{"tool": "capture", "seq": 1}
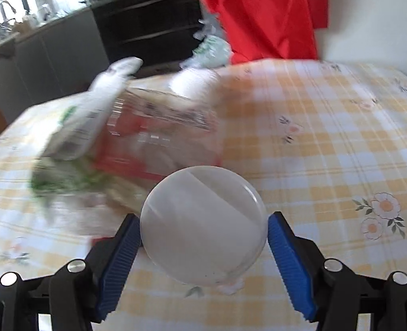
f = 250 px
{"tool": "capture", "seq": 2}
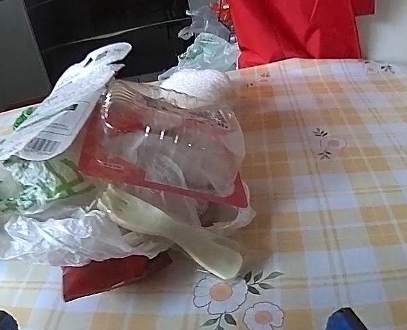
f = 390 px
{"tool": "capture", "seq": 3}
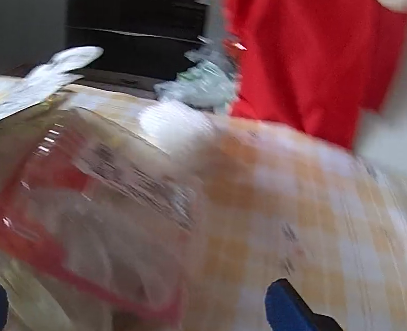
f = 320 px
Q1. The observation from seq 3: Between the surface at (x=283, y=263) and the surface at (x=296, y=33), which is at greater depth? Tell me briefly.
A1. I think the surface at (x=296, y=33).

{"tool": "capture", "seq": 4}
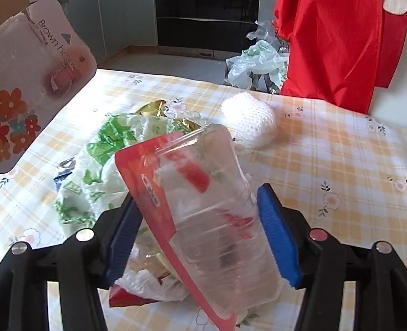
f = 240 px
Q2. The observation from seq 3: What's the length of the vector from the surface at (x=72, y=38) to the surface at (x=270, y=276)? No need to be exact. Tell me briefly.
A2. 2.08 meters

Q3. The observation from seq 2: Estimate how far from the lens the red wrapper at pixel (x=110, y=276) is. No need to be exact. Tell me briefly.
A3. About 0.25 meters from the camera.

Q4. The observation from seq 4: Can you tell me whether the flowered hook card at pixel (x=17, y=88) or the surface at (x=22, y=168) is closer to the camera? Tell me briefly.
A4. Closer: the flowered hook card at pixel (x=17, y=88)

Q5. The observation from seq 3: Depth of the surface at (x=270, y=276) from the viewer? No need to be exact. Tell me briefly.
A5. Depth: 0.27 meters.

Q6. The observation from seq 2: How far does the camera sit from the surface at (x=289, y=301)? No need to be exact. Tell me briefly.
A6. I'd estimate 0.25 meters.

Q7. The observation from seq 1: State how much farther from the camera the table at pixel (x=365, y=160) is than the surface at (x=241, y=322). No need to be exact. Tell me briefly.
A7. 0.10 meters behind.

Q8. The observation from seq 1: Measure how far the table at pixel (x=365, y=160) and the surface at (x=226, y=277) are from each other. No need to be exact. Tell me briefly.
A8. My estimate is 0.27 meters.

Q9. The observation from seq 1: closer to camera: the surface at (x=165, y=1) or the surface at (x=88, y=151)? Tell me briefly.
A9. The surface at (x=88, y=151).

